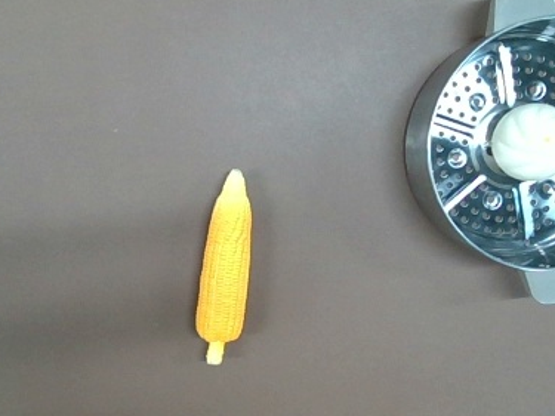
Along its longest axis, the corn cob at (224, 265) measures 8.3 inches.
Edge to edge, the corn cob at (224, 265) spans 2.0 inches.
The steamer pot at (545, 138) is at a depth of 22.0 inches.
